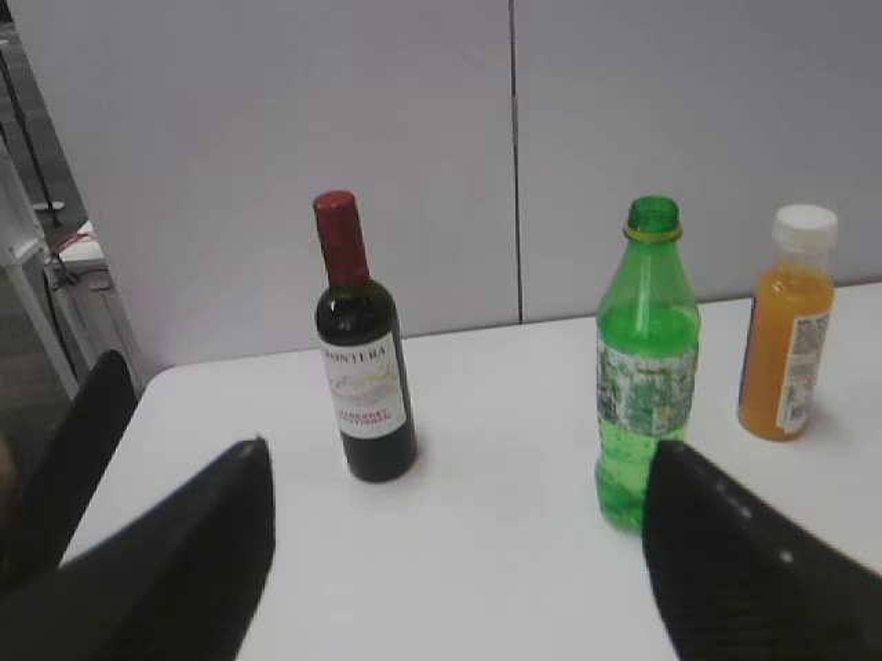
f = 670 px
[request] Estimate the camera's range to the white label at pixel (363, 372).
[reply] 498 mm.
[request] The distance from the gripper fingertips to the orange juice bottle at pixel (794, 292) is what?
[reply] 450 mm.
[request] Which way should I jog the tool to line it up with the dark bottle at pixel (356, 317), left or right?
[reply] Left.
[request] In this wrist-cam shot, is the white label at pixel (363, 372) right of the fingers? Answer yes or no.
[reply] No.
[request] For alignment with the green sprite bottle at pixel (648, 316), what lateral step should the arm take?
[reply] 116 mm to the right.
